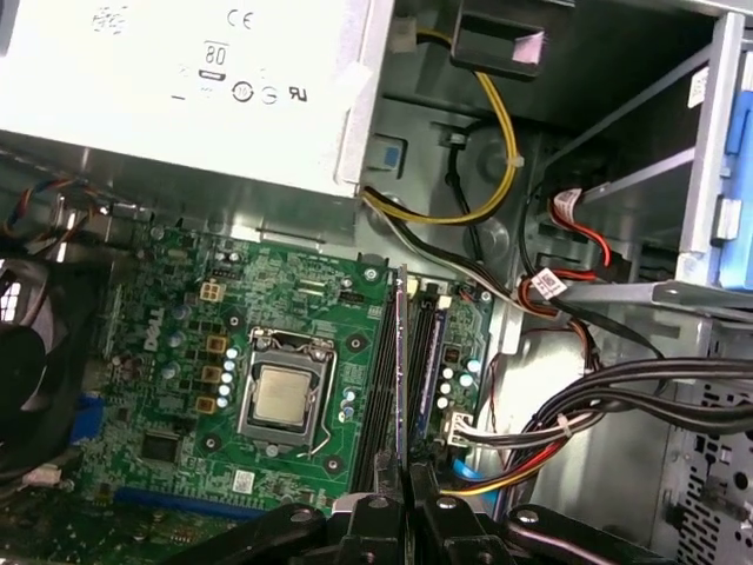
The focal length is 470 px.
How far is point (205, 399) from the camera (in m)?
0.276
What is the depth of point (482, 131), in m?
0.305
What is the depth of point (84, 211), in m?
0.227
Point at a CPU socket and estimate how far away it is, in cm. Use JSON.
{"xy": [291, 365], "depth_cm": 28.0}
